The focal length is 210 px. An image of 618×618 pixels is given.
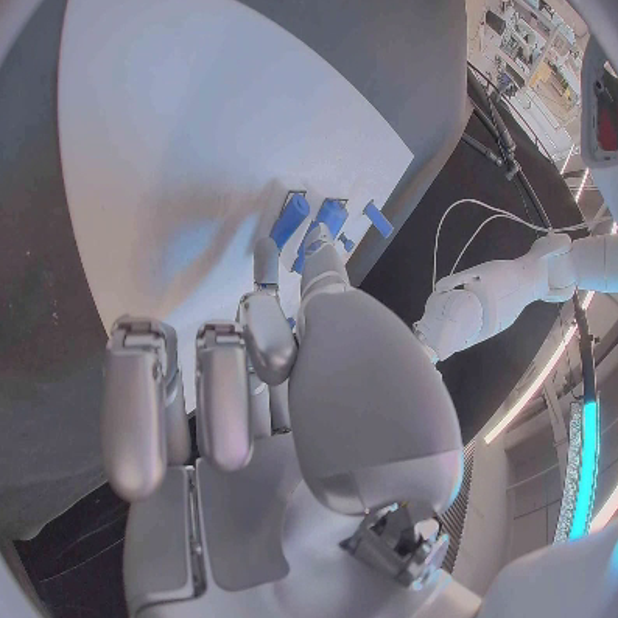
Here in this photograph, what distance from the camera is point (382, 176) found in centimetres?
24.1

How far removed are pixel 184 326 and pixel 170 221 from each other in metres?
0.08

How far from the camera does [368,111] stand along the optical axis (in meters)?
0.14

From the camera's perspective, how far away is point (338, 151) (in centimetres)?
14.7

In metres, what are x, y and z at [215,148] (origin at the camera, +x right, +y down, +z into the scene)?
(-0.043, -0.059, 0.080)

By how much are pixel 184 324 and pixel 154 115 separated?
0.412 ft

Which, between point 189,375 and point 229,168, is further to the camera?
point 189,375

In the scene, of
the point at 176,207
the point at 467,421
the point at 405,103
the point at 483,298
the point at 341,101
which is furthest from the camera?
the point at 467,421

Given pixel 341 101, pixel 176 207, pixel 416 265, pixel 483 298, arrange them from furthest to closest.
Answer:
1. pixel 416 265
2. pixel 483 298
3. pixel 341 101
4. pixel 176 207

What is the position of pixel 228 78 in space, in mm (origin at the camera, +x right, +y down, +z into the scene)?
(-32, -75, 61)

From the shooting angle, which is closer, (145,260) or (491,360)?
(145,260)

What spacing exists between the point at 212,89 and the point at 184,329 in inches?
5.46

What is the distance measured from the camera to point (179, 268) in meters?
0.11

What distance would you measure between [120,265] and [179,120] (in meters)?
0.06

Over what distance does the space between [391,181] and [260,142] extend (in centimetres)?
24.8

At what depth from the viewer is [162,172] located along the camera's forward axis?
68 millimetres

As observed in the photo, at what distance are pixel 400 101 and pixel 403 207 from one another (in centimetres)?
37.5

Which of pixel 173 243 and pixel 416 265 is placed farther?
pixel 416 265

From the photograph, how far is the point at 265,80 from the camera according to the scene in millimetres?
72

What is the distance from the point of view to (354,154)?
164 millimetres

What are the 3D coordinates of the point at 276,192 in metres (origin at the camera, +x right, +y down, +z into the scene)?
(-0.022, -0.063, 0.131)

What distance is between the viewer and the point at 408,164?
0.29m

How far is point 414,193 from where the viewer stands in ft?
1.58
